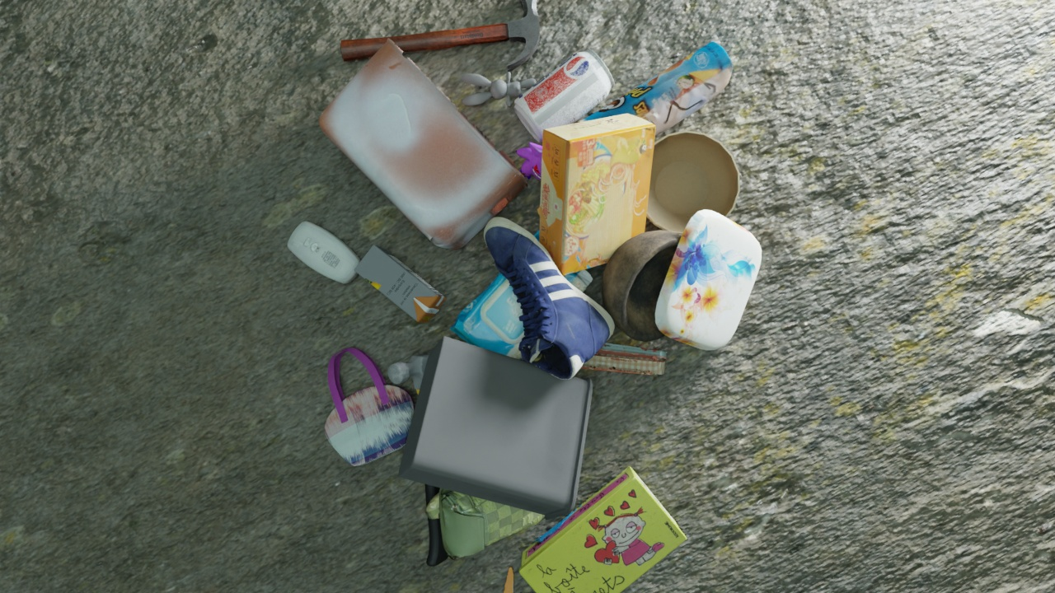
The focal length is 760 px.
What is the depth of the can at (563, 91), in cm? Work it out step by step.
Edge pixels: (524, 128), (605, 64)
Real size parallel to the image plane ~ 15.0 cm
Apparent size = sqrt((605 - 524)**2 + (128 - 64)**2) = 103 px
Depth = focal length * real size / apparent size = 760 * 15.0 / 103 = 110.7 cm
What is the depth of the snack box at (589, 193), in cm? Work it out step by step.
Edge pixels: (594, 119), (594, 267)
Real size parallel to the image plane ~ 20.5 cm
Apparent size = 267 - 119 = 148 px
Depth = focal length * real size / apparent size = 760 * 20.5 / 148 = 105.3 cm
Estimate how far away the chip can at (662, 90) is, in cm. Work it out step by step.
Edge pixels: (586, 120), (716, 42)
Real size parallel to the image plane ~ 22.2 cm
Apparent size = sqrt((716 - 586)**2 + (120 - 42)**2) = 152 px
Depth = focal length * real size / apparent size = 760 * 22.2 / 152 = 111.0 cm
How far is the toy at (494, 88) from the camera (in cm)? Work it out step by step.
Edge pixels: (464, 82), (535, 79)
Real size parallel to the image plane ~ 10.7 cm
Apparent size = sqrt((535 - 464)**2 + (82 - 79)**2) = 71 px
Depth = focal length * real size / apparent size = 760 * 10.7 / 71 = 114.5 cm
